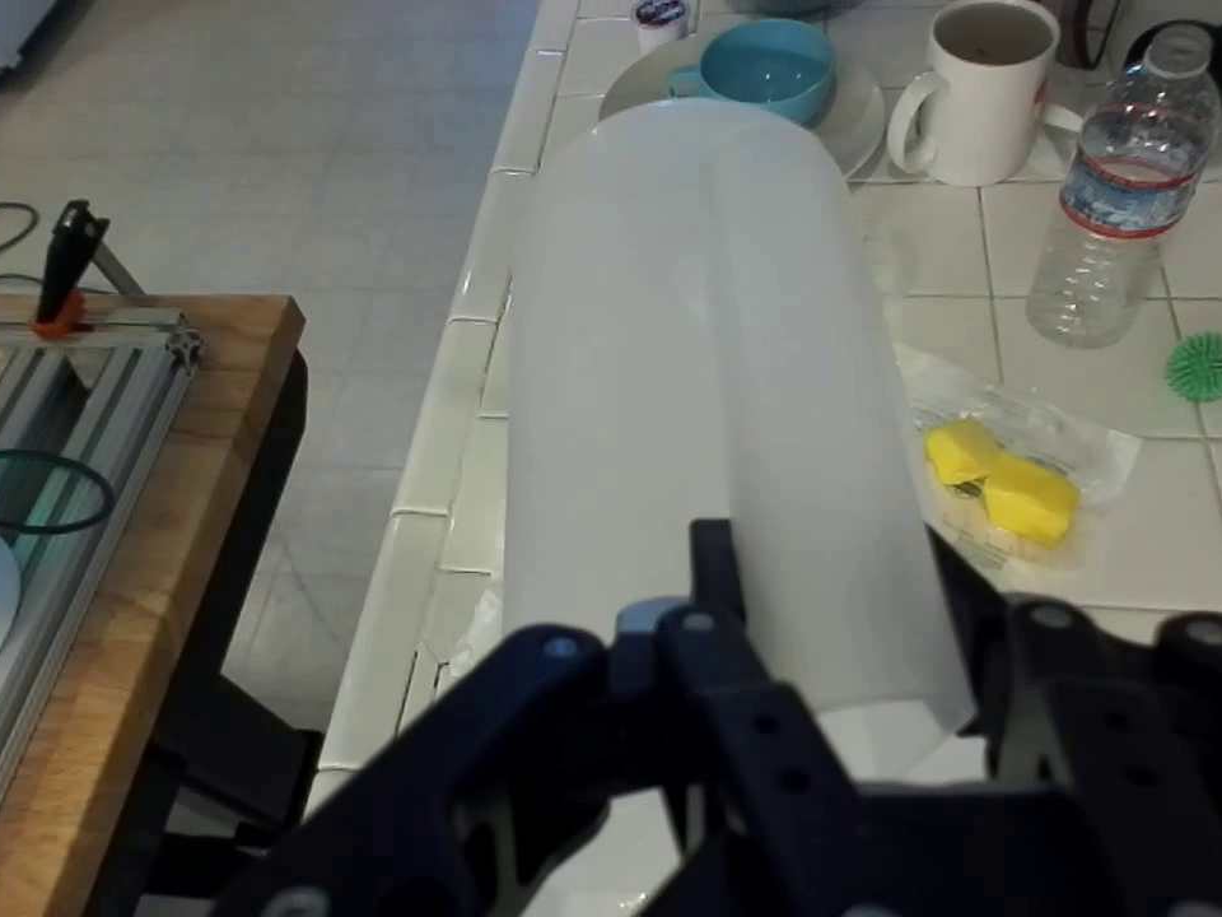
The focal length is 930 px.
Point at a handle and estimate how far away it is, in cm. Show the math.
Pixel: (910, 127)
Edges: (905, 171), (924, 72)
Size in the image = √((924 − 905)² + (171 − 72)²) = 101 px
Real size ≈ 6.8 cm
Distance from the camera = focal length × real size ÷ size in the image = 930 × 6.8 ÷ 101 = 62.6 cm
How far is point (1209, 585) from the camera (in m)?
0.49
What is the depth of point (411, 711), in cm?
49.8
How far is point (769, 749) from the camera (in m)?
0.09
